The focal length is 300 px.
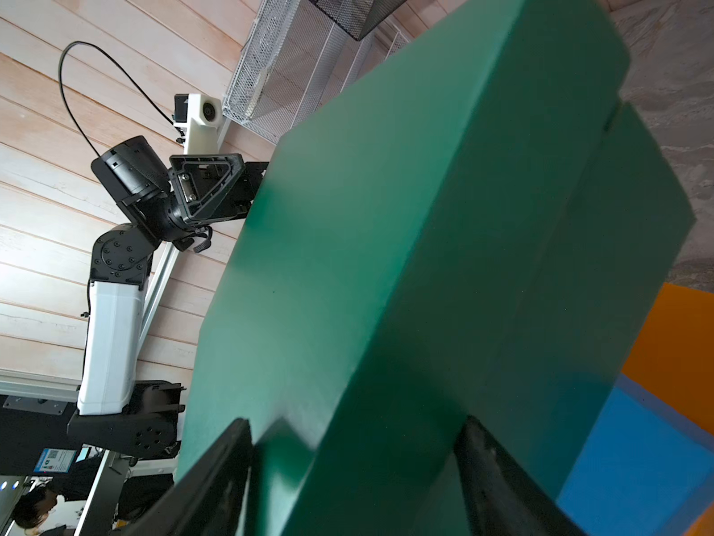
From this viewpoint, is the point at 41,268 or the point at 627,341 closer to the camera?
the point at 627,341

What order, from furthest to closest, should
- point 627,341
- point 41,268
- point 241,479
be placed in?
1. point 41,268
2. point 627,341
3. point 241,479

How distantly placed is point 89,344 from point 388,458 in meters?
0.465

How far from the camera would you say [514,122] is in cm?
6.9

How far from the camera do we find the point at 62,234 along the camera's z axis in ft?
1.997

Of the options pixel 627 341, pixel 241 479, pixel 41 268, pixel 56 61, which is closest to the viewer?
pixel 241 479

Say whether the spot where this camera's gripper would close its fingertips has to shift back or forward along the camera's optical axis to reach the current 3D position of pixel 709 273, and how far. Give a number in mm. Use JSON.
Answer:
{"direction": "forward", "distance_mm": 193}

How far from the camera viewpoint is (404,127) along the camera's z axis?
0.088m

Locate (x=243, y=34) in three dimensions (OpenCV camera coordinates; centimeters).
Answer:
(-24.2, -46.4, 63.4)

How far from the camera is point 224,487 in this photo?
0.246 ft

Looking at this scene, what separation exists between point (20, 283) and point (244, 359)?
0.786 meters

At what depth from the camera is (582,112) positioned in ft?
0.251

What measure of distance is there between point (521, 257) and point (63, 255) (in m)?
0.847

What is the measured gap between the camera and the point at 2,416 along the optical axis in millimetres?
664

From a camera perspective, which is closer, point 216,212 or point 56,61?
point 216,212

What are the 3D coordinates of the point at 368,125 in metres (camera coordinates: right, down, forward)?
(0.004, -0.050, 0.113)

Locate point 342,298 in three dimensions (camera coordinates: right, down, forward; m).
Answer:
(-0.004, 0.008, 0.084)

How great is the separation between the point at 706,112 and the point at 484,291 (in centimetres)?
45.5

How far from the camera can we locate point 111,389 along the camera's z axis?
1.306ft

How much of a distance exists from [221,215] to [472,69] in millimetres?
328

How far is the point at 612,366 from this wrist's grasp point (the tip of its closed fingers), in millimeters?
108

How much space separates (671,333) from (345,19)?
66.5cm

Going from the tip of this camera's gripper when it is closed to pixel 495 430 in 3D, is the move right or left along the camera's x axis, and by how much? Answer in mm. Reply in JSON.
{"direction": "right", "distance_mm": 44}

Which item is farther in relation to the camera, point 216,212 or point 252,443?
point 216,212

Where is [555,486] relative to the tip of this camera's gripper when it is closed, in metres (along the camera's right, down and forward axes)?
(0.081, 0.034, 0.028)

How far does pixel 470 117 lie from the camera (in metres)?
0.064

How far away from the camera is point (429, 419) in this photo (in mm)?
79
